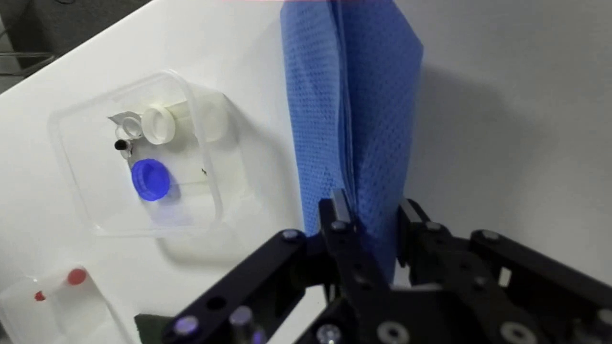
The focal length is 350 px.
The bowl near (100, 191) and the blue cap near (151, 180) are 9.9 cm apart.
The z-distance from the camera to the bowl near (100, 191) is 36.5 cm.
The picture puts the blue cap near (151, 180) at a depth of 30.7 cm.
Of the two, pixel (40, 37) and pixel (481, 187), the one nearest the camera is pixel (481, 187).
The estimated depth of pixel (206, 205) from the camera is 30.5 cm.
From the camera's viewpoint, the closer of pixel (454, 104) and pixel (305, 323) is pixel (454, 104).
